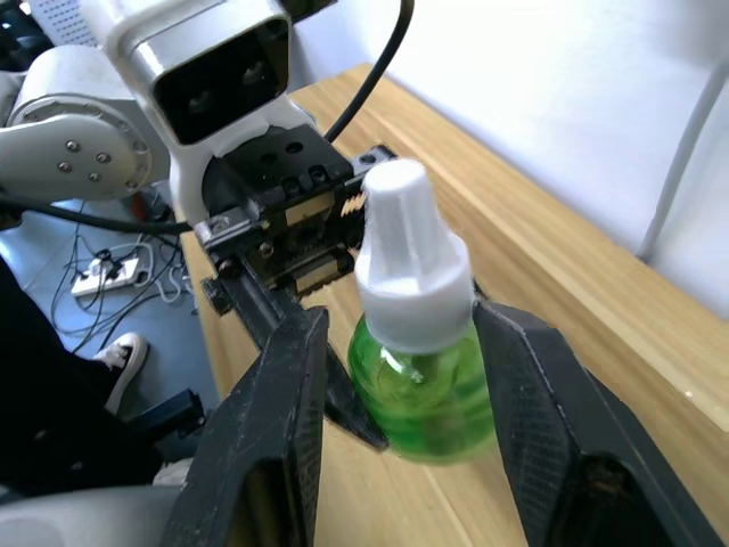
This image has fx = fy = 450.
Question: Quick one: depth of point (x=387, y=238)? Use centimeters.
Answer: 8.5 cm.

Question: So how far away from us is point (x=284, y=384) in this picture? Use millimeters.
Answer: 69 mm.

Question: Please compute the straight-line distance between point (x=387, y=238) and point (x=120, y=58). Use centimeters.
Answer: 8.3 cm.

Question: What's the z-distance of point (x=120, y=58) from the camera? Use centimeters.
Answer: 10.8 cm.

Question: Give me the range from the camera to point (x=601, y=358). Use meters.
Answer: 0.255 m.

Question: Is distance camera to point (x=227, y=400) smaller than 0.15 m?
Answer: Yes.

